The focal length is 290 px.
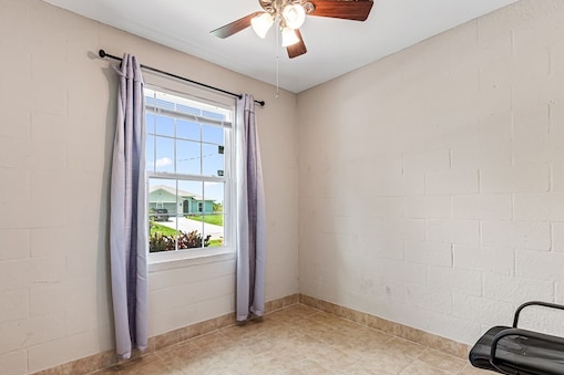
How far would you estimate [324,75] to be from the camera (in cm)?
337

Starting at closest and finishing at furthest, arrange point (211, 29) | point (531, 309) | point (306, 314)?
point (531, 309)
point (211, 29)
point (306, 314)

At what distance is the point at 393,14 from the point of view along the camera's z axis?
91.3 inches

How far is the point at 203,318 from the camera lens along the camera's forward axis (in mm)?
2801

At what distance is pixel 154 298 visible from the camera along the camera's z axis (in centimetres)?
250

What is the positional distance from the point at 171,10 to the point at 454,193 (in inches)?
104

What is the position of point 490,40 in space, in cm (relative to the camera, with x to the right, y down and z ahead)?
(159, -112, 230)

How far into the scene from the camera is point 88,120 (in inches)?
88.6

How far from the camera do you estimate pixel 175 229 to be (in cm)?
275

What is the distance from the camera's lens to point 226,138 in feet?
10.4

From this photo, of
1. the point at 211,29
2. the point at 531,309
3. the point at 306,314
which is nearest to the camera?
the point at 531,309

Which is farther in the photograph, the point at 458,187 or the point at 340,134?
the point at 340,134

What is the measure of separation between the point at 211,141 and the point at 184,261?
124 centimetres

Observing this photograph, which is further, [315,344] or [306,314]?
[306,314]

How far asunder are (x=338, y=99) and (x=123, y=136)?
224 cm

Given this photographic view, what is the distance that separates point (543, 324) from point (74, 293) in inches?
130

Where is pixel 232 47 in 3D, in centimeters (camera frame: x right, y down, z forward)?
(-46, -128, 276)

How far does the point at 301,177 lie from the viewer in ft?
12.3

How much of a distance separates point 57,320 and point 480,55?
370 cm

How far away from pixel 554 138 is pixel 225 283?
2.93 meters

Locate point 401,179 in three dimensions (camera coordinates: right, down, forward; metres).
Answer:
(1.13, -0.07, 2.78)

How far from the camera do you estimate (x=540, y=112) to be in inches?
81.1

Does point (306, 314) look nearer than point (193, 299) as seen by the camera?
No
